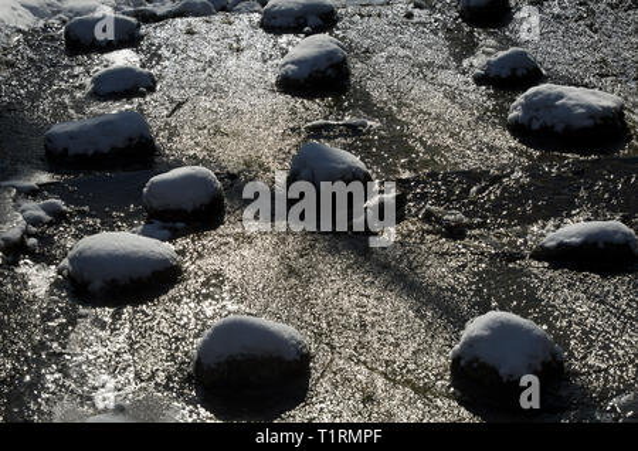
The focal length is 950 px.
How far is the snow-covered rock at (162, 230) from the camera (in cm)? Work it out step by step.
Edges: (133, 228), (182, 232)
Physical size ≈ 21.3 cm
Apparent size = sqrt((182 - 133)^2 + (232 - 228)^2) = 49 px
Distance from the camera = focal length * physical size / apparent size = 950 * 21.3 / 49 = 413.0 cm
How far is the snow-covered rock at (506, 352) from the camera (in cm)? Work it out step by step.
Edges: (450, 354), (563, 354)
Physical size ≈ 37.6 cm
Apparent size = 563 - 450 = 113 px
Distance from the camera = focal length * physical size / apparent size = 950 * 37.6 / 113 = 316.1 cm
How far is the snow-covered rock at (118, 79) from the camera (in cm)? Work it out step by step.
Edges: (90, 83), (155, 78)
Physical size ≈ 39.0 cm
Apparent size = sqrt((155 - 90)^2 + (83 - 78)^2) = 65 px
Distance from the camera = focal length * physical size / apparent size = 950 * 39.0 / 65 = 570.0 cm
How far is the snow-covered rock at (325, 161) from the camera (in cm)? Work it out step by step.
Edges: (290, 162), (372, 178)
Physical size ≈ 38.6 cm
Apparent size = sqrt((372 - 290)^2 + (178 - 162)^2) = 84 px
Distance from the camera = focal length * physical size / apparent size = 950 * 38.6 / 84 = 436.5 cm
